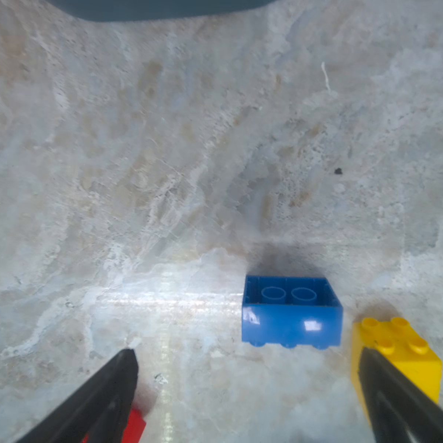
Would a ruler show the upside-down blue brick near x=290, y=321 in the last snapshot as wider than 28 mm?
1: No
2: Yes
2: Yes
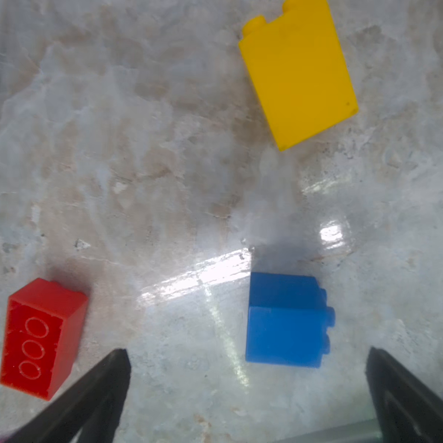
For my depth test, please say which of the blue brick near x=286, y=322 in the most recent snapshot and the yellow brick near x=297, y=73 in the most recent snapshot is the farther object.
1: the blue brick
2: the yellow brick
1: the blue brick
